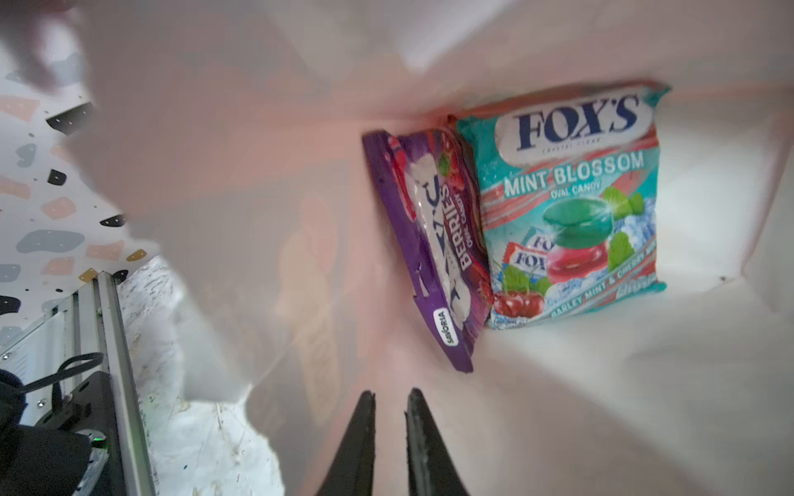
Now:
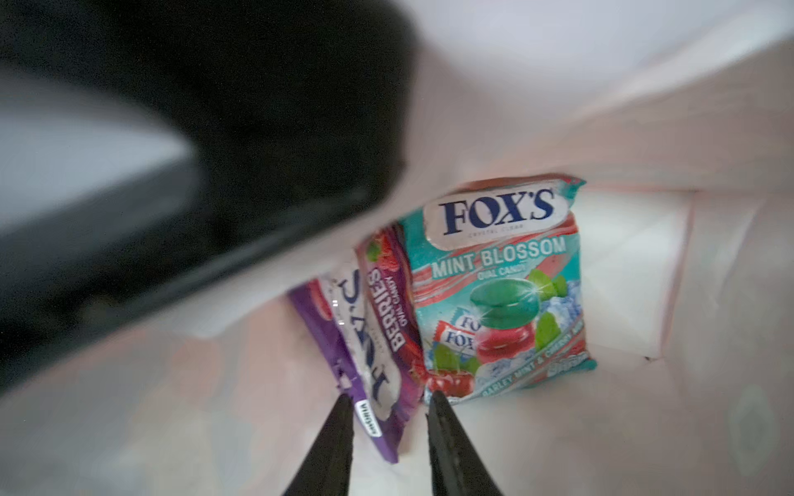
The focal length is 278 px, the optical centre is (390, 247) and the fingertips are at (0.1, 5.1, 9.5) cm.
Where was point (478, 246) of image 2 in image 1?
[552, 163]
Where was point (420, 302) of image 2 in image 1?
[489, 224]
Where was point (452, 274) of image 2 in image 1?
[524, 192]
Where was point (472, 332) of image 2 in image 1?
[544, 252]
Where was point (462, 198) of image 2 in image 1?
[538, 109]
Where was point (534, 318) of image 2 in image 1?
[607, 237]
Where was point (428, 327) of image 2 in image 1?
[497, 249]
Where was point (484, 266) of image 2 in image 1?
[557, 184]
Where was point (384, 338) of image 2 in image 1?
[454, 255]
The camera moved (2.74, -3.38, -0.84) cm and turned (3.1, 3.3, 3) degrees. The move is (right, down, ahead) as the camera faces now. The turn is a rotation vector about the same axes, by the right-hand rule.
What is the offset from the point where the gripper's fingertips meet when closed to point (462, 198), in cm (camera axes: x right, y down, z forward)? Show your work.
Same point in image 1: (538, 109)
Lens distortion: small
Without the rotation = (538, 109) rotated by (-3.1, -3.3, -3) degrees = (508, 124)
Shift in y = 124 - 198 = -74 px
Pixels from centre = 124 - 247 = -123 px
Depth = (focal length * move down - pixels from centre * move ahead) / shift = (278 * (-3.38) - (-123) * (-0.84)) / (-74) = (-939.64 - 103.32) / (-74) = -1042.96 / (-74) = 14.1 cm
Right of the camera: about 3.6 cm
Down from the camera: about -2.3 cm
Offset = (right, down, depth) - fingertips = (3.6, -2.3, 14.1) - (0.1, 5.1, 9.5) = (3.5, -7.4, 4.6) cm
Between the fingers? no
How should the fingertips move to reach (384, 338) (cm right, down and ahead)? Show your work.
Same point in image 1: (454, 255)
Lens distortion: small, but non-square pixels can throw off triangulation
Estimated depth: about 15.2 cm
Right of the camera: about -0.3 cm
Down from the camera: about 4.7 cm
Offset = (right, down, depth) - fingertips = (-0.3, 4.7, 15.2) - (0.1, 5.1, 9.5) = (-0.4, -0.4, 5.7) cm
Between the fingers? no
